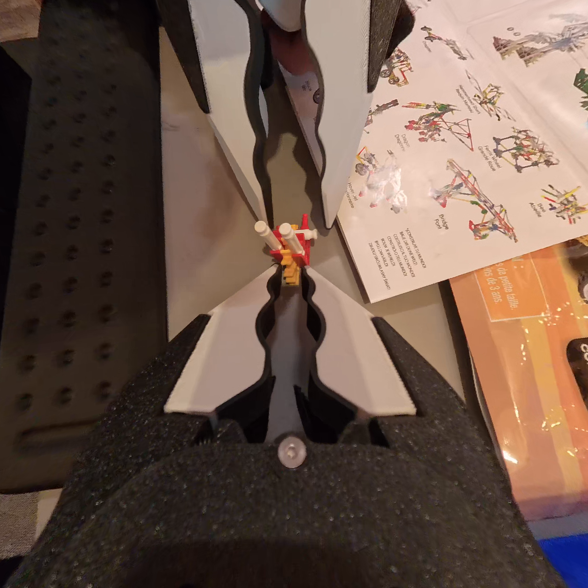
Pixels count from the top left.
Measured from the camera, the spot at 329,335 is 9 cm away.
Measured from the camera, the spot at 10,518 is 19 cm away.
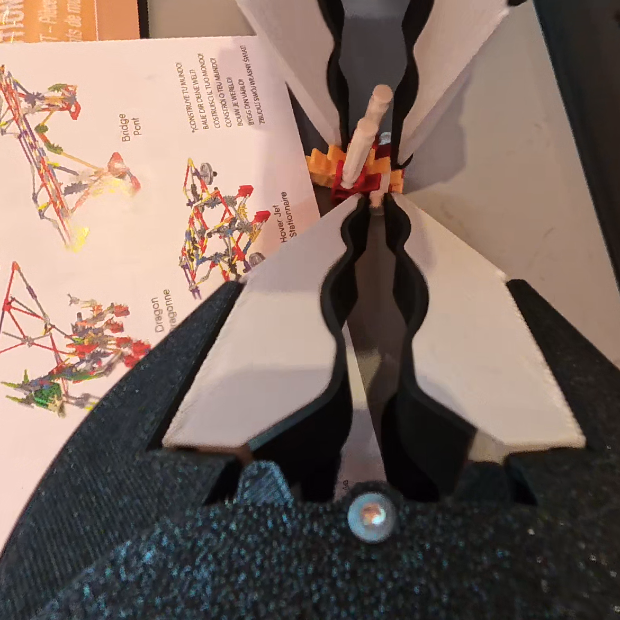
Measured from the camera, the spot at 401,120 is 12 cm away.
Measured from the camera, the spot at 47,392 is 14 cm away.
